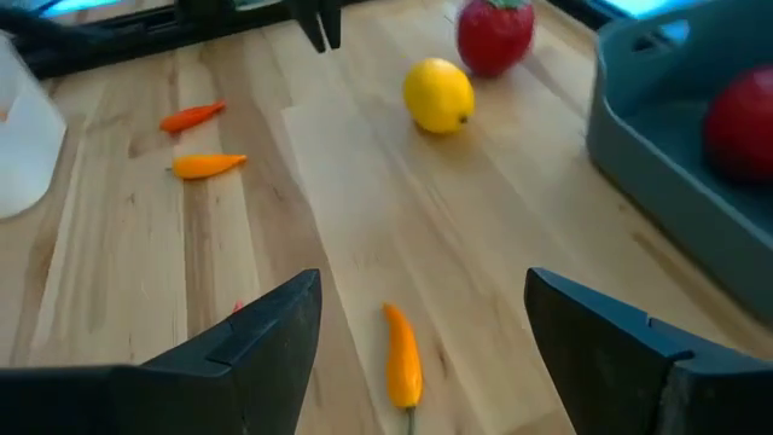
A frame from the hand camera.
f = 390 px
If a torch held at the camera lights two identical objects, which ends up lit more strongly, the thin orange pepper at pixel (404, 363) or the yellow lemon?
The thin orange pepper

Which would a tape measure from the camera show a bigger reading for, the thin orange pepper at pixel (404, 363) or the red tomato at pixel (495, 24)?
The red tomato

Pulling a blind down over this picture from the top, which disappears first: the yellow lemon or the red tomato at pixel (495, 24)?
The red tomato

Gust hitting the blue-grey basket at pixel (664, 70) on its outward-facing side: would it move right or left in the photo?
Left

